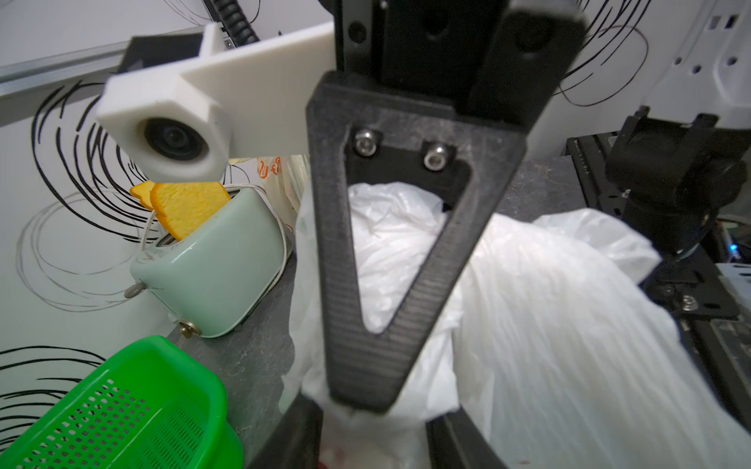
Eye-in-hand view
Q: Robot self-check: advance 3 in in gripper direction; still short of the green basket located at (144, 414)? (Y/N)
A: Y
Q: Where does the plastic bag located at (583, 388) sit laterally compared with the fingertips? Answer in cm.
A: About 5.6 cm to the right.
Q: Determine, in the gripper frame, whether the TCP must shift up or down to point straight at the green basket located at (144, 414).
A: It's down.
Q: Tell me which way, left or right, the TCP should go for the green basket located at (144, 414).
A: Pretty sure it's left.
